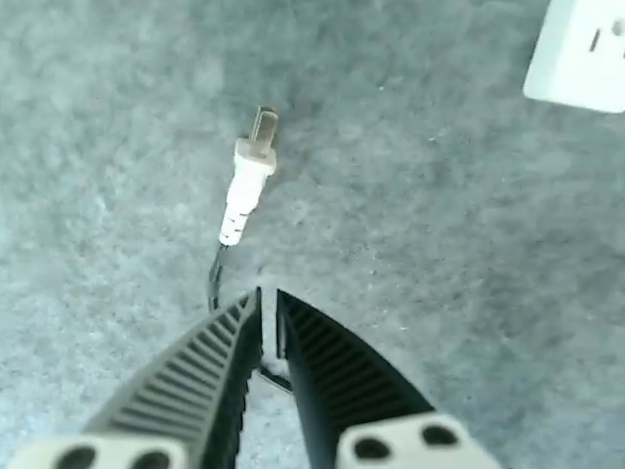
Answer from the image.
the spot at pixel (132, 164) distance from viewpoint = 16.8 centimeters.
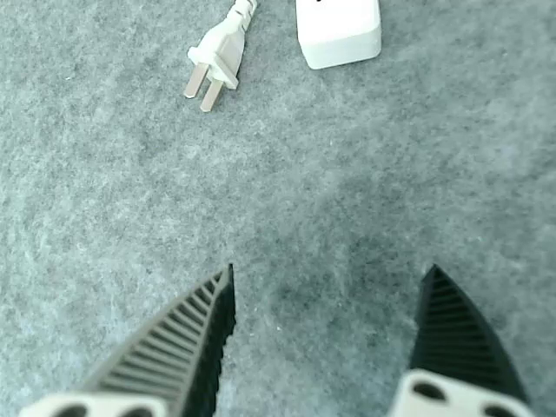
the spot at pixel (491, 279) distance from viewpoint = 13.0 centimeters.
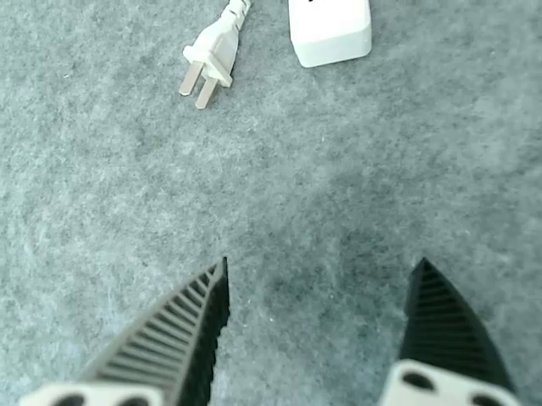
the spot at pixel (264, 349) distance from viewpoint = 15.1 centimeters.
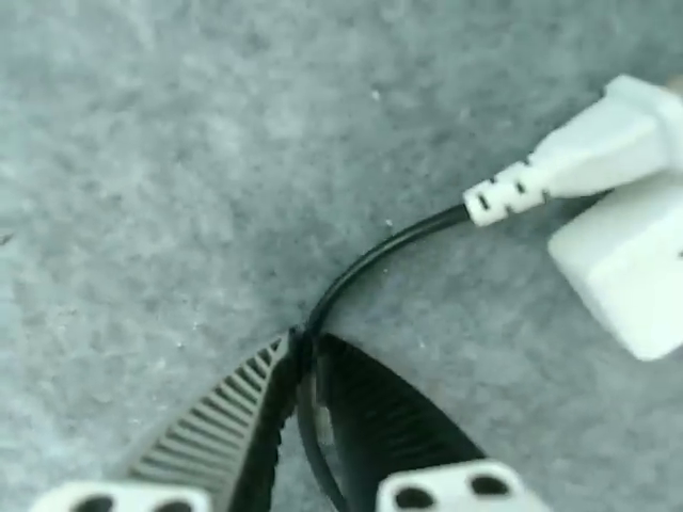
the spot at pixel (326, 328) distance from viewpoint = 12.9 centimeters.
